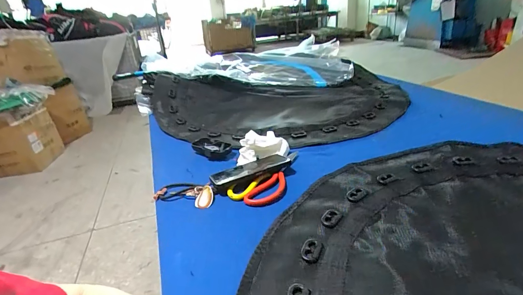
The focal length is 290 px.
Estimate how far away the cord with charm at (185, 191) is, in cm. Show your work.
Opposite edges: (154, 194), (213, 196)
Real span ≈ 11.8 cm
Apparent span = √((213 - 154)² + (196 - 194)²) = 59 px
Distance from the camera = focal length · real span / apparent span = 290 · 11.8 / 59 = 58.0 cm
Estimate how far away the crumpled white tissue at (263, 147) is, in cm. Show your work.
Opposite edges: (237, 159), (289, 149)
Real span ≈ 12.5 cm
Apparent span = √((289 - 237)² + (159 - 149)²) = 53 px
Distance from the camera = focal length · real span / apparent span = 290 · 12.5 / 53 = 68.4 cm
